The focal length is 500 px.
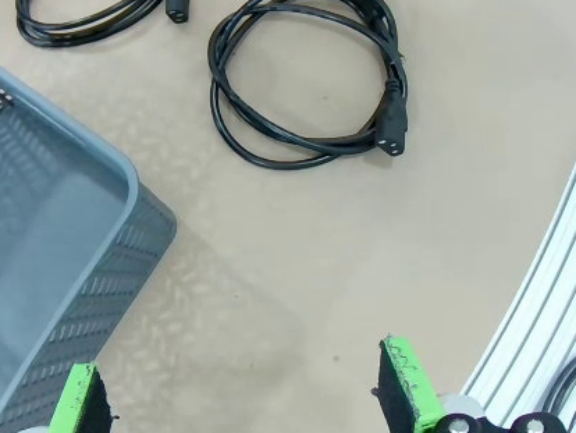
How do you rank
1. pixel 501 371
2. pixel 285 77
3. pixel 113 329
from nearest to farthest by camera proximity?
pixel 113 329 < pixel 285 77 < pixel 501 371

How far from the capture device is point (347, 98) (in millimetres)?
387

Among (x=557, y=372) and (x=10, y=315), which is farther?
(x=557, y=372)

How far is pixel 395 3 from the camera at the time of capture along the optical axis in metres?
0.398

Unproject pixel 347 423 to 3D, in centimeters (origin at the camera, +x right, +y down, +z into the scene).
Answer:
(4.6, 15.3, 35.2)

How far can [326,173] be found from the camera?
0.379 meters

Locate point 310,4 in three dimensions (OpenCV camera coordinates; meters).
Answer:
(0.022, -0.178, 0.399)

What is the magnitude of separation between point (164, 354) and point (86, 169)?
0.524 ft

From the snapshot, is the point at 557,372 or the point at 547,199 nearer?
the point at 547,199

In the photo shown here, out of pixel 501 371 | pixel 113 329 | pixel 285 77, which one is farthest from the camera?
pixel 501 371

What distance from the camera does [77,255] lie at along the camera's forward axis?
372 mm

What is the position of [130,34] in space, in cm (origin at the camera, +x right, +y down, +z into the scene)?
(-13.5, -15.9, 40.2)

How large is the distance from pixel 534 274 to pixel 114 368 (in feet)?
1.396

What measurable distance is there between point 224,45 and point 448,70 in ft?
0.600

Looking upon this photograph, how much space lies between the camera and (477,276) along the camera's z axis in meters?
0.364

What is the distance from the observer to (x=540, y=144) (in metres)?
0.376

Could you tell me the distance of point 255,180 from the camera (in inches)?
14.94

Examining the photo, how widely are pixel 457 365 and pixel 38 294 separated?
0.333 m

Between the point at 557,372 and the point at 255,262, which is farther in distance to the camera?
the point at 557,372

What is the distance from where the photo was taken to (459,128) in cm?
38.0

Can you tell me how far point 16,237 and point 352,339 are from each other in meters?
0.283

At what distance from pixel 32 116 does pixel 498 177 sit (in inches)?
15.33

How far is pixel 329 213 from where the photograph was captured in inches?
14.73
